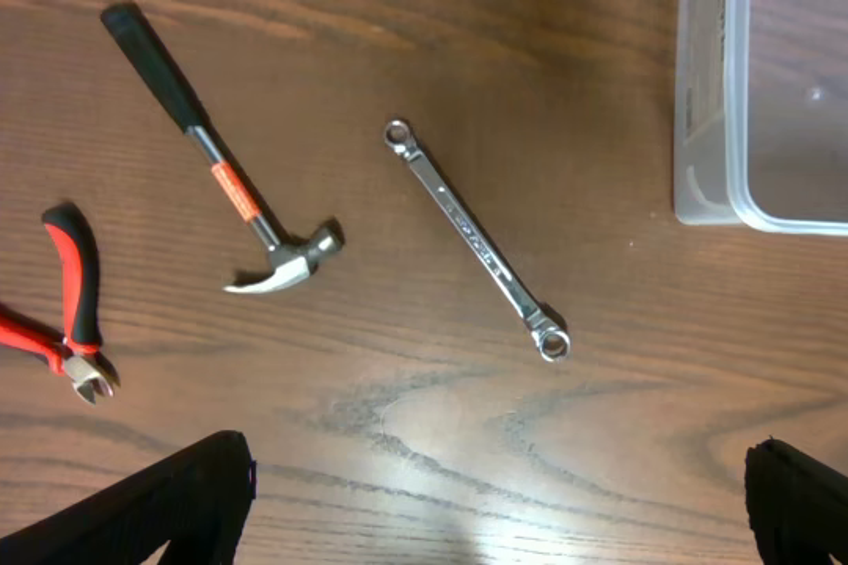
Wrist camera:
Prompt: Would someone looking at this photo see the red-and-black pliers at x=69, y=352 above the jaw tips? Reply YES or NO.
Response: YES.

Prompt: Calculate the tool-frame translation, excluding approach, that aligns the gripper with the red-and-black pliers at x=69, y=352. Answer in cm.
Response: Left 24.3 cm; down 8.8 cm.

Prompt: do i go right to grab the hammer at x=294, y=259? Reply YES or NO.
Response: NO.

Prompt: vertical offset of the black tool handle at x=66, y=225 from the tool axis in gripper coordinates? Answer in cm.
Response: Down 2.3 cm.

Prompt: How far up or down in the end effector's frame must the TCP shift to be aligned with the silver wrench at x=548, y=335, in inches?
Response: Down 3.4 in.

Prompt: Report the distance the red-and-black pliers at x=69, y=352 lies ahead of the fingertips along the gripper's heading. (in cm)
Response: 16.7 cm.

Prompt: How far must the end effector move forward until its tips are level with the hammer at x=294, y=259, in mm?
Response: 190 mm.

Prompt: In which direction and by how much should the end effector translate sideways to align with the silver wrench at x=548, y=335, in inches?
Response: Right 1.1 in.

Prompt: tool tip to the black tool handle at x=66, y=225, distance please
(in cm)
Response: 31.3 cm.

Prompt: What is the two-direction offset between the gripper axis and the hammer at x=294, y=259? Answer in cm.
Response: Left 11.5 cm; down 4.1 cm.

